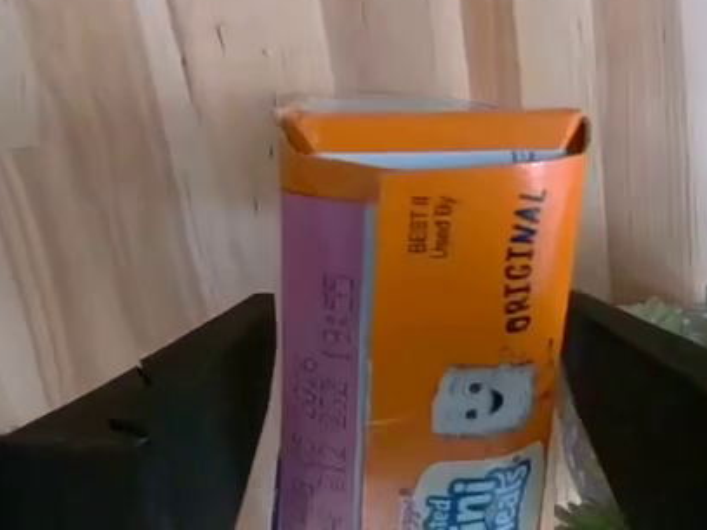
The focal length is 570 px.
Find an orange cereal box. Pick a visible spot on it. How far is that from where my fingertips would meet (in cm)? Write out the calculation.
Where the fingertips would meet: at (426, 314), depth ~ 10.9 cm
Orange cereal box: at (435, 185), depth ~ 6.3 cm
Forward = object depth - fingertip depth = 6.3 - 10.9 = -4.6 cm
Right of the fingertips ~ -0.3 cm
Down from the fingertips ~ -2.2 cm
Total distance = sqrt(forward**2 + right**2 + down**2) = sqrt((-4.6)**2 + (-0.3)**2 + (-2.2)**2) = 5.1 cm
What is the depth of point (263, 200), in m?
0.191
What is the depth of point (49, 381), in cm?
19.8
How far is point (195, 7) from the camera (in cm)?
17.4
